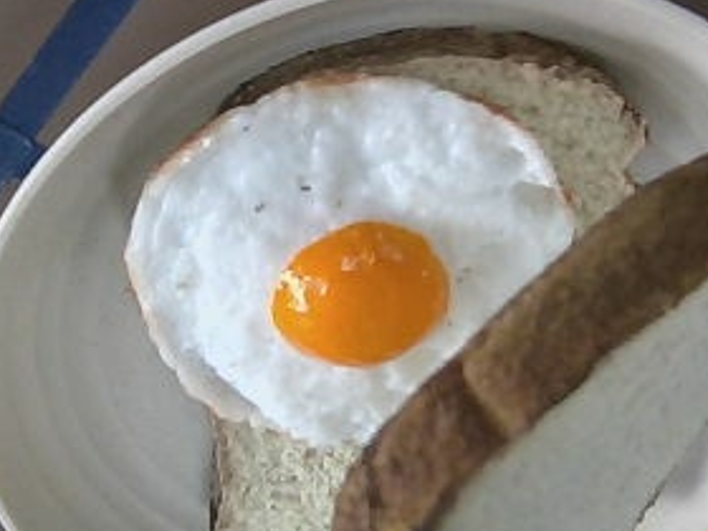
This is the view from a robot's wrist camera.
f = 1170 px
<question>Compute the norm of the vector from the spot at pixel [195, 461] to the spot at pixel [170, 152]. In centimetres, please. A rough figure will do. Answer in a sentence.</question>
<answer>The estimated distance from the spot at pixel [170, 152] to the spot at pixel [195, 461] is 9 cm.</answer>
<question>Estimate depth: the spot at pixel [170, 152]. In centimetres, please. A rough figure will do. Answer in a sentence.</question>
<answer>From the viewpoint of this photo, the spot at pixel [170, 152] is 23 cm away.</answer>
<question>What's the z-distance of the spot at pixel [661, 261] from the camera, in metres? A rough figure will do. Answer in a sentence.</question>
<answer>Along the camera's viewing axis, the spot at pixel [661, 261] is 0.16 m out.</answer>
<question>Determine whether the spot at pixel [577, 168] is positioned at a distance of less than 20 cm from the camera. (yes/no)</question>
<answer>no</answer>
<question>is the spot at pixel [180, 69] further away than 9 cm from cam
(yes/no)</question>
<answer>yes</answer>
